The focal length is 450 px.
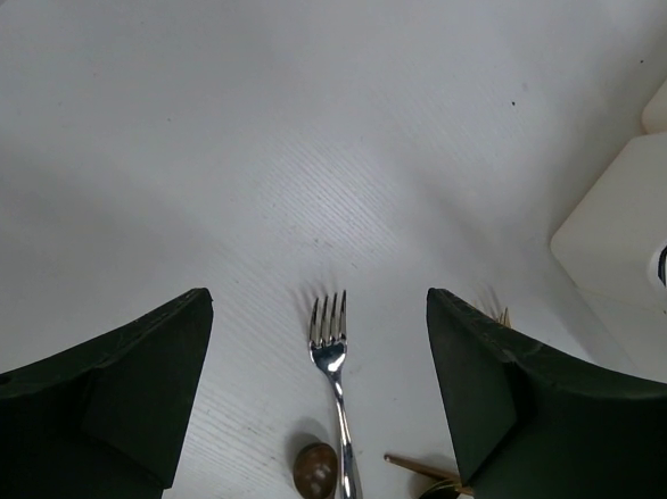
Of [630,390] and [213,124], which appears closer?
[630,390]

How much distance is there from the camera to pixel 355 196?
0.29 meters

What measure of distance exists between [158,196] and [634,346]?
0.39 m

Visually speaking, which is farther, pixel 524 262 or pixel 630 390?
pixel 524 262

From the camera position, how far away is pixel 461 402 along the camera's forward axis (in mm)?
109

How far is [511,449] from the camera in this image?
0.08 metres

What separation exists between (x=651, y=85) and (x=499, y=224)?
0.19 m

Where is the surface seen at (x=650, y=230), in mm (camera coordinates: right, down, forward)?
(200, -12, 279)

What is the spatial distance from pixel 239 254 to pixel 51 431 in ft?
0.67

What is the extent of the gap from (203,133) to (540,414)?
0.23m

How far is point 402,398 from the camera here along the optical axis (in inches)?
12.91

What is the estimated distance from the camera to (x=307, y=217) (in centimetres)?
28.0

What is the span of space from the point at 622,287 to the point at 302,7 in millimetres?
278

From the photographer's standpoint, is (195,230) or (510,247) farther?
(510,247)

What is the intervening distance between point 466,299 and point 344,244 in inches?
4.33

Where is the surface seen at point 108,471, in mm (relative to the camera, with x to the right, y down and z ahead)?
(-42, 41, 82)

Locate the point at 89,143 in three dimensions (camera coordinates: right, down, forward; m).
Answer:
(-0.128, -0.055, 0.231)

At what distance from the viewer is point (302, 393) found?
0.976ft

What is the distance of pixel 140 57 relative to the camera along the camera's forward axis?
0.767ft

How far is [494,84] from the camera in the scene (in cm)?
31.6

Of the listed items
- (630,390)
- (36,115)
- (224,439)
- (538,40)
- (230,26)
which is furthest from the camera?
(538,40)

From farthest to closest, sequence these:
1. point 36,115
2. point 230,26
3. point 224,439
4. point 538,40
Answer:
point 538,40 > point 224,439 > point 230,26 > point 36,115

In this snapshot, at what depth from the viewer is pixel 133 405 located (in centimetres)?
9.2
